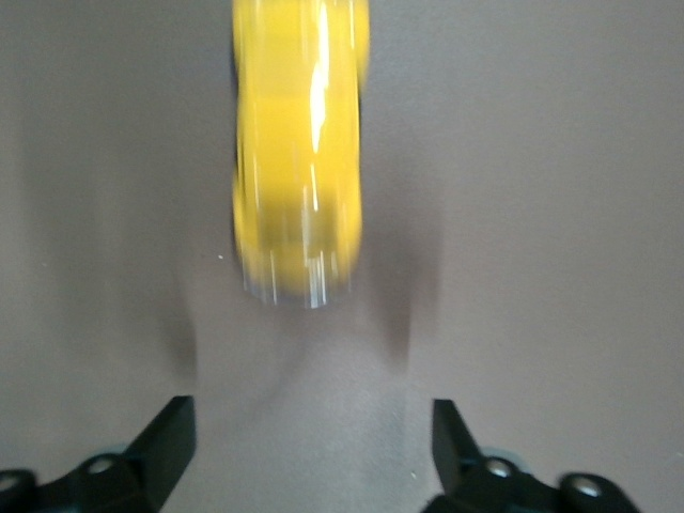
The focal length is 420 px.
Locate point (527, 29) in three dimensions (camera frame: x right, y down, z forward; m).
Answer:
(0.073, -0.091, 0.163)

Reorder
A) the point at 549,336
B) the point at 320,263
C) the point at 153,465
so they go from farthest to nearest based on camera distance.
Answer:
the point at 549,336
the point at 320,263
the point at 153,465

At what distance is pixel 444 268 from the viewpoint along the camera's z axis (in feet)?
0.56

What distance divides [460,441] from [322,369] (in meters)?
0.07

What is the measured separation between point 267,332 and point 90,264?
0.07 metres

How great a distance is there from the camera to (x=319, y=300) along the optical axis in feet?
0.55

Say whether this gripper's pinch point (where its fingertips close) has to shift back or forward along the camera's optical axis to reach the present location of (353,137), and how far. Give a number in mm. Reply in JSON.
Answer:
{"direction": "back", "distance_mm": 21}

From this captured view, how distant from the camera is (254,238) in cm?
14.1

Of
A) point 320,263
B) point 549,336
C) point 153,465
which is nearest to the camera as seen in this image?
point 153,465

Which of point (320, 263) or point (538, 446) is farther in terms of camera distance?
point (538, 446)

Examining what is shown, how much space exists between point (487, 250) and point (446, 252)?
18 mm

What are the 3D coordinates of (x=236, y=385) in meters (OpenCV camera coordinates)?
(-0.044, 0.052, 0.169)

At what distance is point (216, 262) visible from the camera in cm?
16.3

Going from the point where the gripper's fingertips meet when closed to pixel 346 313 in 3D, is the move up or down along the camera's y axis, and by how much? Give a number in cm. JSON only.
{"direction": "up", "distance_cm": 3.7}

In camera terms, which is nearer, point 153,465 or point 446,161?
point 153,465

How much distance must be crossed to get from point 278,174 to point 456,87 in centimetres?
8.3

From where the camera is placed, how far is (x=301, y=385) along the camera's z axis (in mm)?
172

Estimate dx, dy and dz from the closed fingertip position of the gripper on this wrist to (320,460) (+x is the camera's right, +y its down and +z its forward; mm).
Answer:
(0, 27, 13)

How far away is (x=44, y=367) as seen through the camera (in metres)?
0.16

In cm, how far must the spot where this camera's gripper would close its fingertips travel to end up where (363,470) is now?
4.1

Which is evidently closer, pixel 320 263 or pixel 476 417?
pixel 320 263

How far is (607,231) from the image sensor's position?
0.18 m

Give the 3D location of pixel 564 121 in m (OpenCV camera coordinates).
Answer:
(0.091, -0.056, 0.169)

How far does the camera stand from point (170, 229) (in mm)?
159

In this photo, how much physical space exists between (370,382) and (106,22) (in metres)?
0.17

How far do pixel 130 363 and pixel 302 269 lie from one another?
82 mm

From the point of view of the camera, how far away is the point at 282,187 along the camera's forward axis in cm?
13.4
